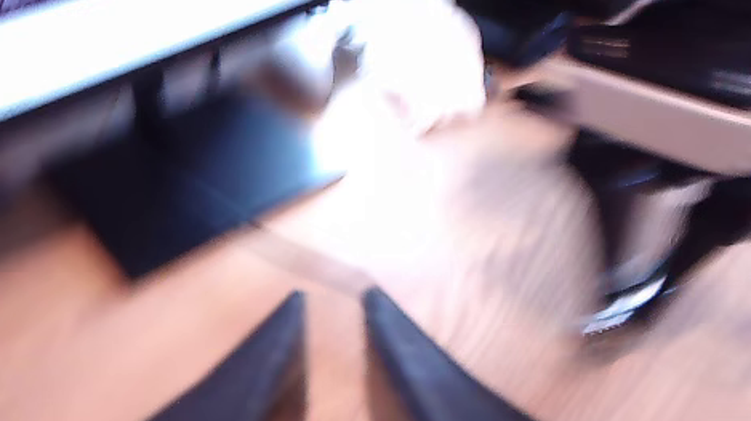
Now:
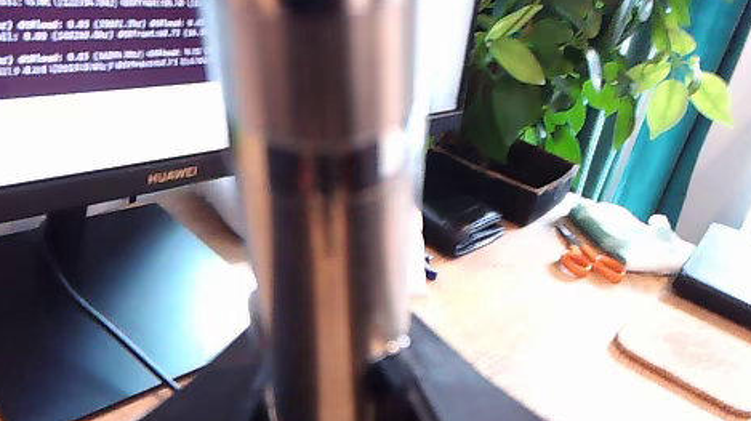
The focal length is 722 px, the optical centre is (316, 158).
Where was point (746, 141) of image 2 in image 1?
out of view
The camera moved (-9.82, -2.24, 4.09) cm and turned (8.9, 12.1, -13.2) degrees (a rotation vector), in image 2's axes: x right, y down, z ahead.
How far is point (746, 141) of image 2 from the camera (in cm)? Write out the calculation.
In image 1: out of view, so can't triangulate
Estimated depth ≈ 210.0 cm
